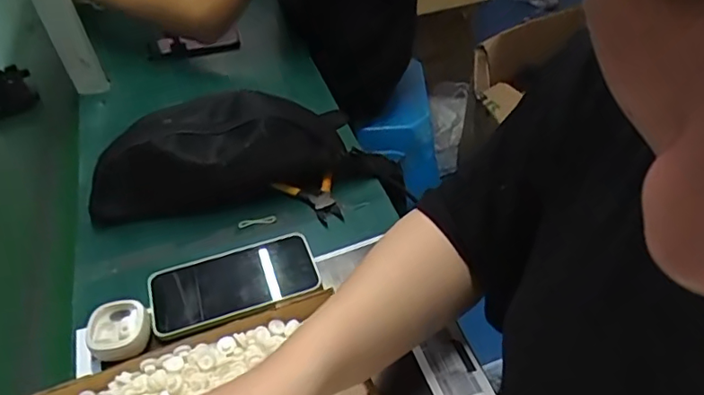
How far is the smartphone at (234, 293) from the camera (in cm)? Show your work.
Edges: (151, 308), (314, 261)
True span parallel to the image plane ≈ 17.1 cm
Span in pixels = √((314 − 151)² + (308 − 261)²) = 170 px
Focal length ≈ 540 px
Depth = focal length × true span ÷ span in pixels = 540 × 17.1 ÷ 170 = 54.3 cm
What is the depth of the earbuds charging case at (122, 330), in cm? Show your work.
Edges: (86, 330), (150, 330)
True span parallel to the image plane ≈ 5.9 cm
Span in pixels = 150 − 86 = 64 px
Depth = focal length × true span ÷ span in pixels = 540 × 5.9 ÷ 64 = 49.8 cm
